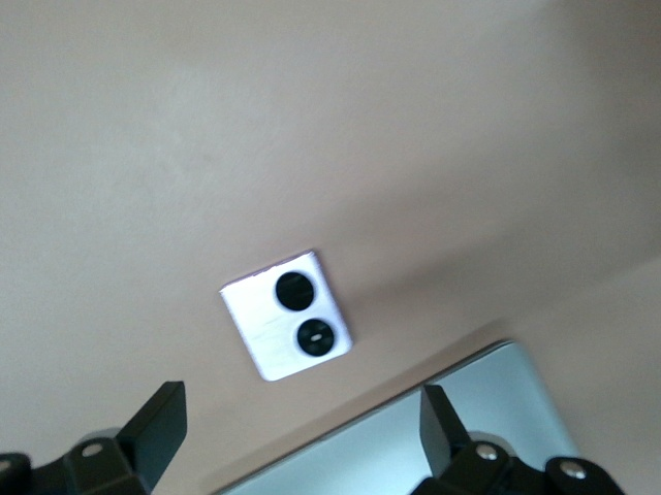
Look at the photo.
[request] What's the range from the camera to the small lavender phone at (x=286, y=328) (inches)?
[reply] Approx. 12.4 inches
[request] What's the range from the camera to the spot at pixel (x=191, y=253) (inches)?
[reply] Approx. 12.3 inches
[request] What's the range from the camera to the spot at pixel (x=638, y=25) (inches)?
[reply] Approx. 11.3 inches
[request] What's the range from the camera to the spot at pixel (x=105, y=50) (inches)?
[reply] Approx. 11.2 inches
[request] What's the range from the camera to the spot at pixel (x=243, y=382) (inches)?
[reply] Approx. 13.1 inches
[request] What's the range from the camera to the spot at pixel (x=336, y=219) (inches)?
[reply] Approx. 12.2 inches
